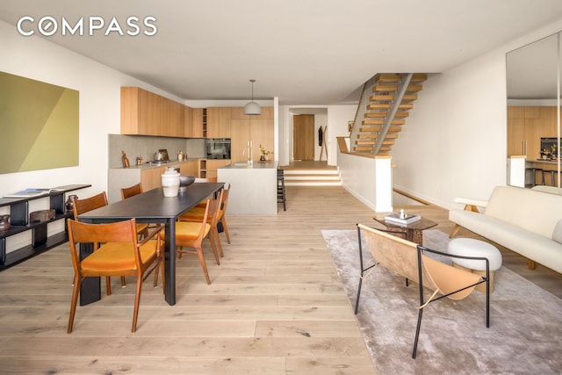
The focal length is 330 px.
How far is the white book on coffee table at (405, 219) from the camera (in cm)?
340.3
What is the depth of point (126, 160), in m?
6.152
